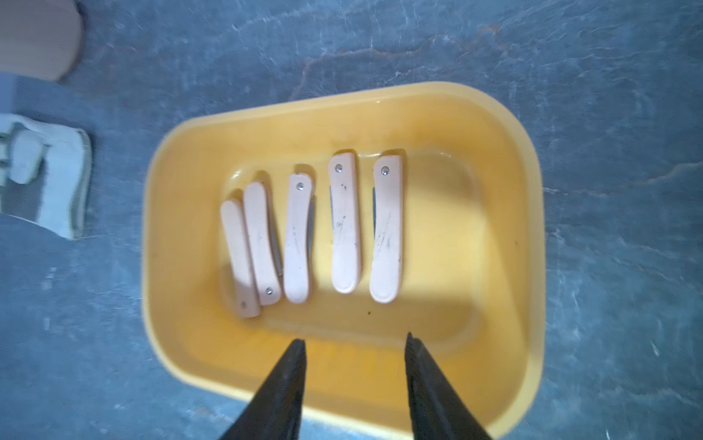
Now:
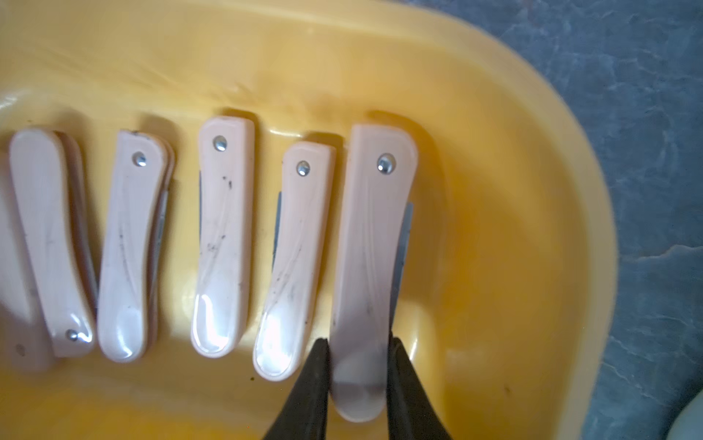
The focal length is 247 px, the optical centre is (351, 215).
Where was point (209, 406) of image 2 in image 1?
[344, 334]
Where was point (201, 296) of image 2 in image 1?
[335, 254]
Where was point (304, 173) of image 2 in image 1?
[386, 173]
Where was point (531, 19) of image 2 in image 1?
[511, 55]
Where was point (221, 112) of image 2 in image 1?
[336, 153]
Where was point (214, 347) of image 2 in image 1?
[345, 287]
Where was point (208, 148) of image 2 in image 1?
[333, 172]
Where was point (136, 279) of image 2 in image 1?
[302, 251]
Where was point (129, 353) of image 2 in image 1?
[300, 297]
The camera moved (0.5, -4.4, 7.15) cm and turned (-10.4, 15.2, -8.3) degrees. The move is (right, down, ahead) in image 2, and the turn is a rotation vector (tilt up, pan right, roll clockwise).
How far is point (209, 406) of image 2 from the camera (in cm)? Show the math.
Same point in image 1: (344, 334)
Lens distortion: small, but non-square pixels can throw off triangulation
Depth by eye ≈ 12.5 cm
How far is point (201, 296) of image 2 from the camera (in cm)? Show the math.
Same point in image 1: (335, 254)
Lens distortion: small
With the camera's turn undone = (335, 254) rotated by (10.4, -15.2, 8.3) degrees = (265, 202)
Parallax in y = 202 − 296 = -94 px
Pixels from centre = 202 − 215 = -13 px
Depth = (focal length × move down − pixels from centre × move ahead) ÷ parallax = (247 × (-4.4) − (-13) × 7.15) ÷ (-94) = (-1086.8 − (-92.95)) ÷ (-94) = -993.85 ÷ (-94) = 10.6 cm
